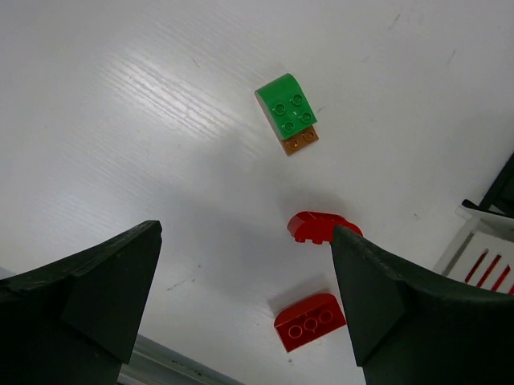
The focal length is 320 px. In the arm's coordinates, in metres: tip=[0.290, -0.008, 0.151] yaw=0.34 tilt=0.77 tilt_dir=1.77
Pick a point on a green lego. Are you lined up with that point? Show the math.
Green lego: pixel (283, 100)
Spot straight below the gripper: (230, 194)
Gap right in the picture ~ 0.041 m
Gap up in the picture ~ 0.079 m
Picture right, in the arm's axes = (cos(yaw), sin(yaw)) = (cos(0.34), sin(0.34)) = (0.943, 0.333)
Picture up, in the arm's axes = (-sin(yaw), cos(yaw)) = (-0.333, 0.943)
Move = gap right * picture right + gap up * picture up = 0.041 * (0.943, 0.333) + 0.079 * (-0.333, 0.943) = (0.012, 0.088) m
Target = tip + move = (0.290, -0.008) + (0.012, 0.088) = (0.302, 0.080) m
Length of the move = sqrt(0.012**2 + 0.088**2) = 0.089 m
Lined up (within 0.02 m)? 0.089 >= 0.02, so no
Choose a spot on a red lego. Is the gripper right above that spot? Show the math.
Red lego: pixel (316, 316)
Spot straight below the gripper: (230, 194)
Gap right in the picture ~ 0.079 m
Gap up in the picture ~ -0.113 m
Picture right, in the arm's axes = (cos(yaw), sin(yaw)) = (cos(0.34), sin(0.34)) = (0.943, 0.333)
Picture up, in the arm's axes = (-sin(yaw), cos(yaw)) = (-0.333, 0.943)
Move = gap right * picture right + gap up * picture up = 0.079 * (0.943, 0.333) + (-0.113) * (-0.333, 0.943) = (0.112, -0.080) m
Target = tip + move = (0.290, -0.008) + (0.112, -0.080) = (0.402, -0.088) m
Length of the move = sqrt(0.112**2 + (-0.080)**2) = 0.138 m
Lined up (within 0.02 m)? 0.138 >= 0.02, so no
